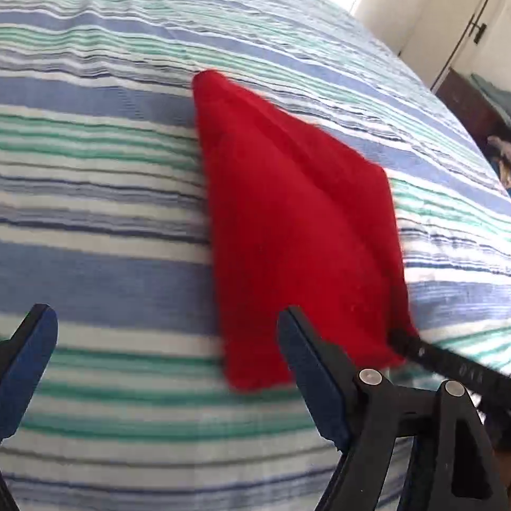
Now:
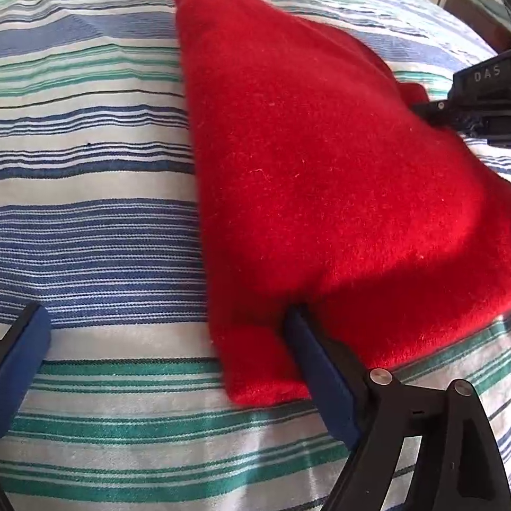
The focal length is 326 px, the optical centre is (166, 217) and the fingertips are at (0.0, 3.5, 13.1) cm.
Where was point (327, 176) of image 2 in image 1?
[302, 265]
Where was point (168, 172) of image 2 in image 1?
[193, 245]
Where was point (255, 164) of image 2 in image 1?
[253, 253]
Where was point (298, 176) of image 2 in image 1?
[282, 263]
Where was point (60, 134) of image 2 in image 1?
[115, 204]
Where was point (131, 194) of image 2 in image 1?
[165, 258]
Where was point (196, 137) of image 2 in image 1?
[212, 227]
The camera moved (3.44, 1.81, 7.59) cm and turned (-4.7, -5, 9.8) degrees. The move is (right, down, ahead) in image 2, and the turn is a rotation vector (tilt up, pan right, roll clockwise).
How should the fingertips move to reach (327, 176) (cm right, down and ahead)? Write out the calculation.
In image 1: (302, 265)
Lens distortion: too large to triangulate
Depth by eye: about 11.1 cm
Right of the camera: about 6.1 cm
Down from the camera: about -1.5 cm
From the fingertips = (right, down, depth) - fingertips = (6.1, -1.5, 11.1) - (0.0, 3.5, 13.1) = (6.1, -5.0, -2.0) cm
Between the fingers? no
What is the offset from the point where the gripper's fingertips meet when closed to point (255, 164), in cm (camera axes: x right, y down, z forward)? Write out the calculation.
In image 1: (253, 253)
Lens distortion: too large to triangulate
Depth by eye: about 11.7 cm
Right of the camera = (x - centre x) * depth / focal length = (255 - 166) * 11.7 / 326 = 3.2 cm
Down from the camera = (y - centre y) * depth / focal length = (164 - 217) * 11.7 / 326 = -1.9 cm
From the fingertips = (right, down, depth) - fingertips = (3.2, -1.9, 11.7) - (0.0, 3.5, 13.1) = (3.2, -5.4, -1.4) cm
Between the fingers? no
